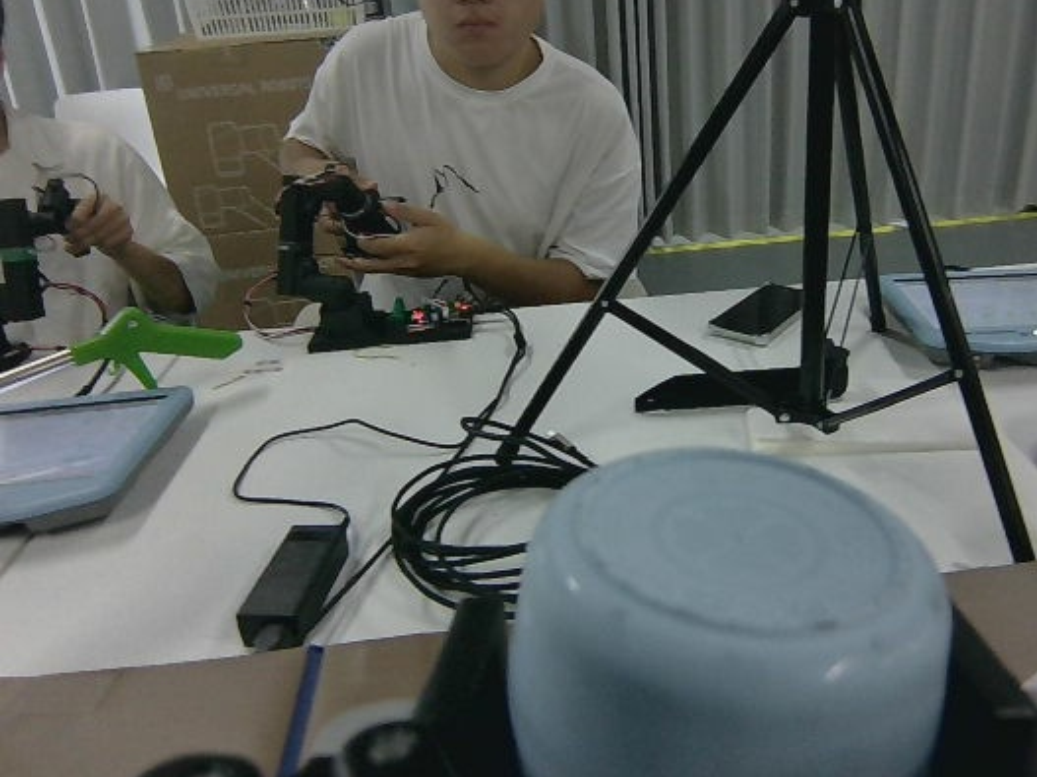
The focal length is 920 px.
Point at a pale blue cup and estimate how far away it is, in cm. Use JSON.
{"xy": [732, 620], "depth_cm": 10.7}
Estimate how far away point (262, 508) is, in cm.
81.7
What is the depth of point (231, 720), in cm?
49.7
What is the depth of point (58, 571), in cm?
74.4
